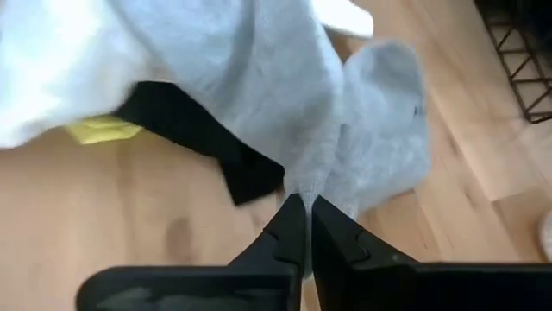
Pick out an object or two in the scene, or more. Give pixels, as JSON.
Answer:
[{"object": "grey cloth", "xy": [307, 187]}]

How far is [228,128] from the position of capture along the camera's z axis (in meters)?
0.15

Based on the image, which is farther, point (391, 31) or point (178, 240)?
point (391, 31)

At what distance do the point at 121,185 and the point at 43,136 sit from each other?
2.79 inches

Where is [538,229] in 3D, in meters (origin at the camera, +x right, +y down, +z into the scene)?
(0.161, 0.046, 0.172)

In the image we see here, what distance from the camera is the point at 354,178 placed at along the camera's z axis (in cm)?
14.4

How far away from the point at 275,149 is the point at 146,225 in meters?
0.10

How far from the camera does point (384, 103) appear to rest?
16.1 centimetres

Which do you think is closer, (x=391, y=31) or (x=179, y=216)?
(x=179, y=216)

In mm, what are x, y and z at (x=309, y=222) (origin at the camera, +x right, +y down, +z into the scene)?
(9, 21, 88)

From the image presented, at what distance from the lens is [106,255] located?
165mm

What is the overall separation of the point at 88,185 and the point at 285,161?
5.35 inches

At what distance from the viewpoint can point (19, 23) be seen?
0.13 meters

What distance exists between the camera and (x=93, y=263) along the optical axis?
0.16 m

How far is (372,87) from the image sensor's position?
0.16 meters

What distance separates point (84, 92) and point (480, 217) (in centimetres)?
23.8

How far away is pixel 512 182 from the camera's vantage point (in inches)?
7.26

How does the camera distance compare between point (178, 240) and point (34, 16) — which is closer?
point (34, 16)
